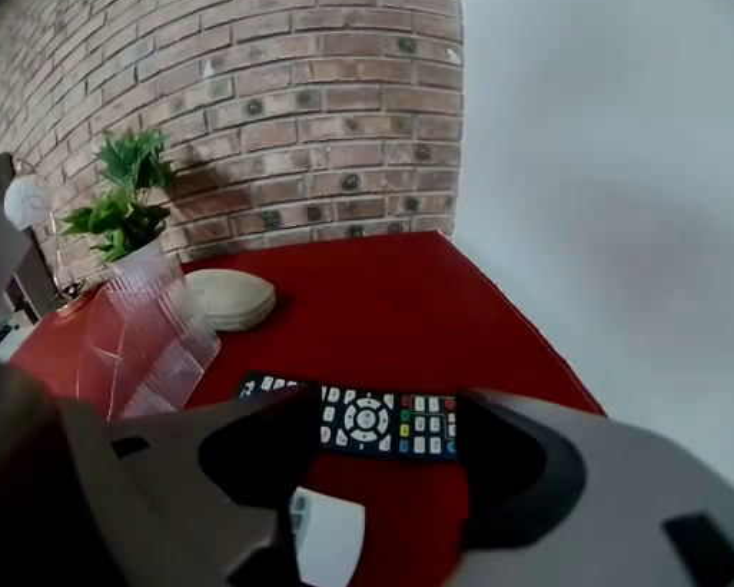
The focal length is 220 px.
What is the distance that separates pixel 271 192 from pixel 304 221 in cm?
9.8

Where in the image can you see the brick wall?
(305, 80)

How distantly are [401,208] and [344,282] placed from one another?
0.282 metres

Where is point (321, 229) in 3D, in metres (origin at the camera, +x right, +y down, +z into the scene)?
(-0.111, -0.152, 0.496)

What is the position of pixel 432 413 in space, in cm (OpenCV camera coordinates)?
(4.8, 9.1, 14.6)

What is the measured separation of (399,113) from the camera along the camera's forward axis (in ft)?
1.189

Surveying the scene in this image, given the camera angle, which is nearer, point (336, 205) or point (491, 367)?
point (491, 367)

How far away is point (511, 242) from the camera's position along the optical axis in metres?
0.337

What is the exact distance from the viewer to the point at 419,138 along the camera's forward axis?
1.300 ft

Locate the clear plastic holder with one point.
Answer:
[140, 341]

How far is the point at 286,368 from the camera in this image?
20.3 centimetres

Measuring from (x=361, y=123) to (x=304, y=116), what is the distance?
0.386 ft

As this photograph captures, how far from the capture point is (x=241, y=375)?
196 mm

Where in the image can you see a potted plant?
(126, 202)

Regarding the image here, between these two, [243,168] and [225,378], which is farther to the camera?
[243,168]

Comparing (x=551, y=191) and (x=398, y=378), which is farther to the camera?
(x=551, y=191)

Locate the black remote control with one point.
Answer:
(377, 421)

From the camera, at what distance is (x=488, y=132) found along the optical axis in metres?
0.315

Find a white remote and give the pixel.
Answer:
(324,539)

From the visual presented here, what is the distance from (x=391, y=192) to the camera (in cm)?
46.5

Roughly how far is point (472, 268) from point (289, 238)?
0.409m

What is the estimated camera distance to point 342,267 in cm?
35.9
